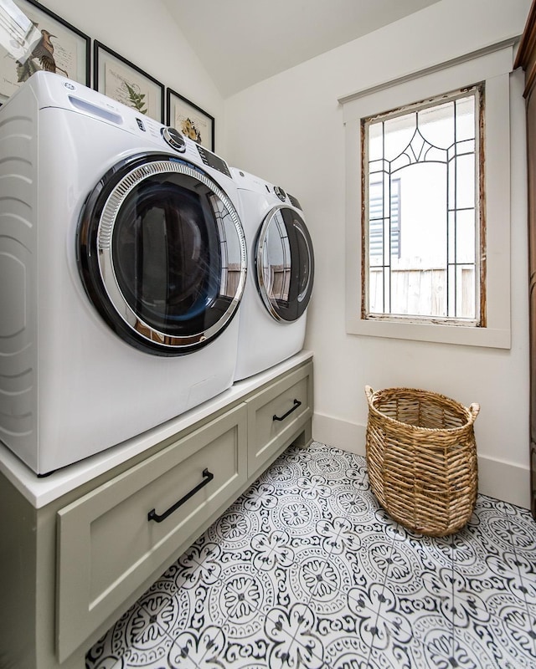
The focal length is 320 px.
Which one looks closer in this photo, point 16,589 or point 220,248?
point 16,589

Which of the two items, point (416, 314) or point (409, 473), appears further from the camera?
point (416, 314)

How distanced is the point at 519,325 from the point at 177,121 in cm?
203

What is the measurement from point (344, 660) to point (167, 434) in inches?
29.3

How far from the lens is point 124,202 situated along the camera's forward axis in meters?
0.77

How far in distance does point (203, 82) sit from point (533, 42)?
1675 millimetres

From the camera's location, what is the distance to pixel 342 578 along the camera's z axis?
1.06 m

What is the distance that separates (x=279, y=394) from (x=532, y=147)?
4.73 ft

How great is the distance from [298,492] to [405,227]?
1.42 meters

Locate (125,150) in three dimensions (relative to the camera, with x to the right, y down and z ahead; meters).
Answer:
(-0.36, -0.46, 0.81)

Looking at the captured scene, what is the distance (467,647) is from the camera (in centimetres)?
86

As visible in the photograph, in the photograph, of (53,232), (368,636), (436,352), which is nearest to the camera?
(53,232)

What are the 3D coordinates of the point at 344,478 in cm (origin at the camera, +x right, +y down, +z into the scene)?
(38, 71, 159)

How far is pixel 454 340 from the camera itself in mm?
1523

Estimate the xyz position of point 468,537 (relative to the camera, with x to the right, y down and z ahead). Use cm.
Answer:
(77, 78, 124)

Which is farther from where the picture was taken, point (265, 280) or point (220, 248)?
point (265, 280)

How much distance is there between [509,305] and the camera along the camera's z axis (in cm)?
139

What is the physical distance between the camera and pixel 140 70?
160 cm

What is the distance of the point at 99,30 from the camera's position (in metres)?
1.44

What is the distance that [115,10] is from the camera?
1.50 meters

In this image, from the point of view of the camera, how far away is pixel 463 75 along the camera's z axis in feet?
4.71

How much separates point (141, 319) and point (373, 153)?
1.58m

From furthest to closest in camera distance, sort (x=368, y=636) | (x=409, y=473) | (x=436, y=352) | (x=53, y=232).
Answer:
1. (x=436, y=352)
2. (x=409, y=473)
3. (x=368, y=636)
4. (x=53, y=232)
